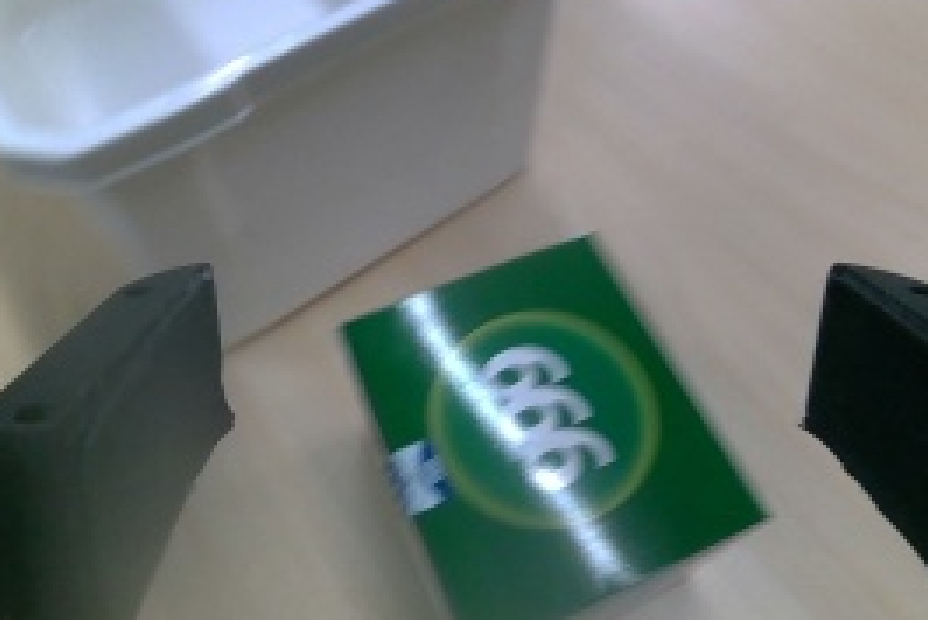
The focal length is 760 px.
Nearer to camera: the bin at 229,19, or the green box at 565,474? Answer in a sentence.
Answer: Of the green box at 565,474 and the bin at 229,19, the one nearer the lens is the green box.
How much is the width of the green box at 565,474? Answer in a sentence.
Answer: The estimated width of the green box at 565,474 is 0.074 m.
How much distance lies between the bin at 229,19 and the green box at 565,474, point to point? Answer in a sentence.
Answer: The segment joining the bin at 229,19 and the green box at 565,474 has a length of 0.281 m.
